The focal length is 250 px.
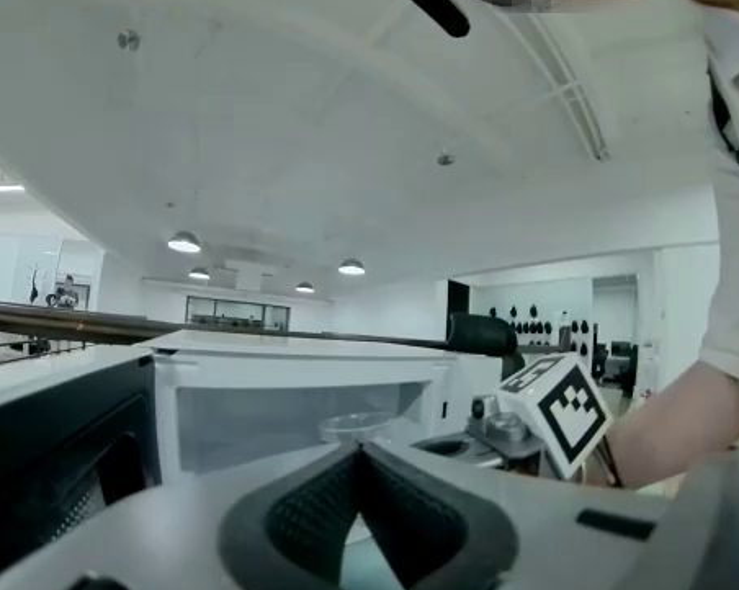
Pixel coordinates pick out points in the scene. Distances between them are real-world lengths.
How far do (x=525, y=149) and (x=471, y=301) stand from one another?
3.64 m

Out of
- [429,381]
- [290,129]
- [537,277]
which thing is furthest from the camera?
[537,277]

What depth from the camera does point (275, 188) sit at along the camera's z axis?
4.02m

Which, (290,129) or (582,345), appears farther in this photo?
(582,345)

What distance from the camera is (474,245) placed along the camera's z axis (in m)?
3.92

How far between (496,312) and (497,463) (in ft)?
19.41

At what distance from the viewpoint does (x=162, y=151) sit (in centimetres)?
265.2

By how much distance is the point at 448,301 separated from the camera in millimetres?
5063

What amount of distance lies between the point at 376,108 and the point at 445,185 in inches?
70.75

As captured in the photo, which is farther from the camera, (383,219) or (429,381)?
(383,219)

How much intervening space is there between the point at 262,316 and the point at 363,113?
5.28m

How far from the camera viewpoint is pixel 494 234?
3.65m

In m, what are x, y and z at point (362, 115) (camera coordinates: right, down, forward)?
(-0.078, -2.222, 2.714)

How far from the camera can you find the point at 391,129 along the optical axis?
2.93m

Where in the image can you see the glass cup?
(355, 429)

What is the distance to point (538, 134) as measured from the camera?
253.9 cm

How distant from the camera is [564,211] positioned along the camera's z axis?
111.11 inches

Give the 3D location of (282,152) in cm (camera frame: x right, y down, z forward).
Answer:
(-125.2, -210.0, 326.2)
